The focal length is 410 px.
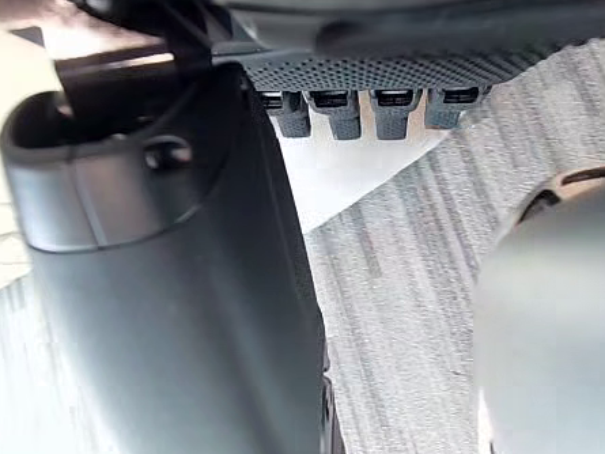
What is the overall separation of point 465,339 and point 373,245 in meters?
0.188

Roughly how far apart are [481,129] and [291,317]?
1.786ft

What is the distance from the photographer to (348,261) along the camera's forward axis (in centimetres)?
66.7

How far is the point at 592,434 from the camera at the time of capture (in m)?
0.064

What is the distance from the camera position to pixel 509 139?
20.15 inches

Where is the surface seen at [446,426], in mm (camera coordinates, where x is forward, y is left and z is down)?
(587, -206, 283)

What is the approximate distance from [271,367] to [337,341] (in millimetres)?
645

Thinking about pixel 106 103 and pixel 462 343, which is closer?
pixel 106 103

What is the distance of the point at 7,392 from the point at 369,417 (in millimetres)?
1232

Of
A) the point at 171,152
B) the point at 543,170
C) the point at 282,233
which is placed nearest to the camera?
the point at 171,152

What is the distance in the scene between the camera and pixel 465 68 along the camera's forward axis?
0.251ft

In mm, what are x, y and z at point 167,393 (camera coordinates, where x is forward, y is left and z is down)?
(59, 18, 22)

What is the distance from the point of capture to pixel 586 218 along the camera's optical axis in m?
0.075

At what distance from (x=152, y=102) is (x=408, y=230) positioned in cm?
57.7

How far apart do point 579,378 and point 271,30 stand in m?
0.076

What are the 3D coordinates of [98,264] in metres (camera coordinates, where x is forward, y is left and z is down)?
(0.051, 0.024, 0.004)

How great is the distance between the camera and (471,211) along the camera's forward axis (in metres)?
0.548

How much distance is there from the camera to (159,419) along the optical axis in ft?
0.201

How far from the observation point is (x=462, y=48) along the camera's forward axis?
0.202 ft

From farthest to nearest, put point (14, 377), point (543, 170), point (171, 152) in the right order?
point (14, 377), point (543, 170), point (171, 152)

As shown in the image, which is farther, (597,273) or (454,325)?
(454,325)

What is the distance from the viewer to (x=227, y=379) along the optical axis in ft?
0.199
